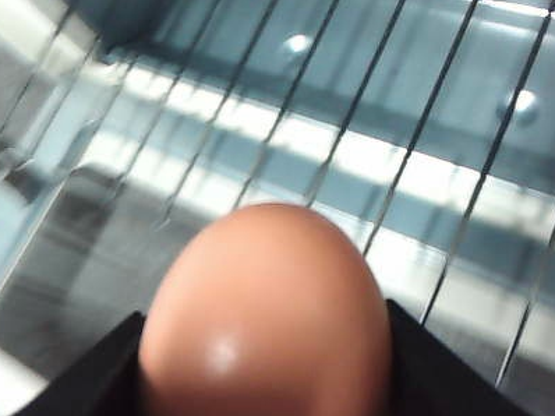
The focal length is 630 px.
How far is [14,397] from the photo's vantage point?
30.1 centimetres

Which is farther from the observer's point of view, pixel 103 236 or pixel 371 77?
pixel 103 236

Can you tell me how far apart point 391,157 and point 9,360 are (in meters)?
0.21

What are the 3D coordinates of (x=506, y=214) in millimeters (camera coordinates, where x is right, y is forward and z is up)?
(84, 235, -2)

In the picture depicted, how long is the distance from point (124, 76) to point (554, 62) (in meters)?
0.18

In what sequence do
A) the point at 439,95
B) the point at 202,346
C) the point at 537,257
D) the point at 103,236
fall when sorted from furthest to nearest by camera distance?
1. the point at 103,236
2. the point at 439,95
3. the point at 537,257
4. the point at 202,346

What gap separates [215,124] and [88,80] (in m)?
0.07

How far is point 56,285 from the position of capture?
1.031ft

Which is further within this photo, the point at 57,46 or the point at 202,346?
the point at 57,46

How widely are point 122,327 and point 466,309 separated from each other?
0.551 ft

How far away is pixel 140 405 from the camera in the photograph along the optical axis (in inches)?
3.87

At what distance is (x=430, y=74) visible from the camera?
257 millimetres

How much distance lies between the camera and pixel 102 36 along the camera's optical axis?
28.5 cm

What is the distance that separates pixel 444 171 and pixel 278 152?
7.0 cm

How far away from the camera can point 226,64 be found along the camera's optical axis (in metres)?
0.29

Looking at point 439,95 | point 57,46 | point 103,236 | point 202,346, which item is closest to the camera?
point 202,346

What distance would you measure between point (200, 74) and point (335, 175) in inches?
3.14

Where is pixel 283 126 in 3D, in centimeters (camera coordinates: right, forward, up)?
(0.3, 26.7, 3.5)

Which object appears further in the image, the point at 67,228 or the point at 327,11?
the point at 67,228

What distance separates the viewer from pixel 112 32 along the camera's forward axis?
289 millimetres

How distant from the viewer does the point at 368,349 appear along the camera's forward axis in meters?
0.10

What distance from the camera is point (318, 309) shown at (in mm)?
93

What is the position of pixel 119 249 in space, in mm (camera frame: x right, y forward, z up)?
(-78, 310, -20)
